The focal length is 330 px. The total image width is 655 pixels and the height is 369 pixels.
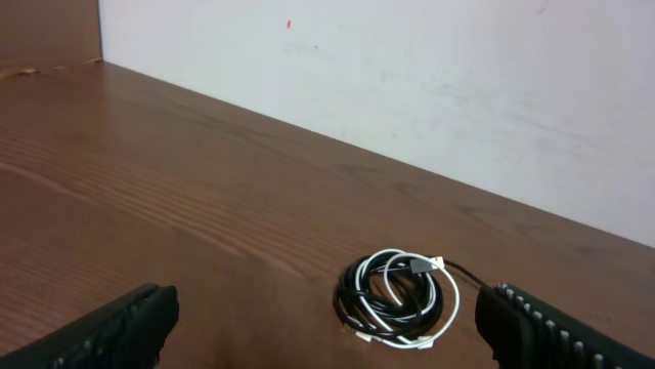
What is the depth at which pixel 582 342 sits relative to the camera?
63 millimetres

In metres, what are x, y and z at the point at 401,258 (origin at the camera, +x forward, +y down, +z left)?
(0.341, 0.075, -0.073)

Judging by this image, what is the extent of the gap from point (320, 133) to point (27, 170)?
0.406 metres

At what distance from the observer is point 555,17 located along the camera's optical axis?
1.529 ft

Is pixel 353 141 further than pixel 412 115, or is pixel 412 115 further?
pixel 353 141

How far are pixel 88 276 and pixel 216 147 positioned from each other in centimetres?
25.6

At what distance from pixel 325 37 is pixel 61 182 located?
403mm

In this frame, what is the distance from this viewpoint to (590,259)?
0.498m

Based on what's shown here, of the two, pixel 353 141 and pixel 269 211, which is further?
pixel 353 141

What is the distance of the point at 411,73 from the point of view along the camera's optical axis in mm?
531

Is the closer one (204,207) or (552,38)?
(204,207)

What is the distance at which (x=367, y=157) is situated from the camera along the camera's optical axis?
23.15 inches

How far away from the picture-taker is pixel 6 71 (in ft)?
1.592

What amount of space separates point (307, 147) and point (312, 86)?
106 mm

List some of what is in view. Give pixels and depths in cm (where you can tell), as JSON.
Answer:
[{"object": "pale wall", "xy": [462, 83], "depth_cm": 52.6}, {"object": "black cord", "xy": [352, 295]}]

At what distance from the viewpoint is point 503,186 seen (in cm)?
59.0

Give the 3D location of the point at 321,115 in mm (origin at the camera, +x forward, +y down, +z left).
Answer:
(589, -123, 15)

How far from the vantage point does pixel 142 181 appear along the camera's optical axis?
373 mm
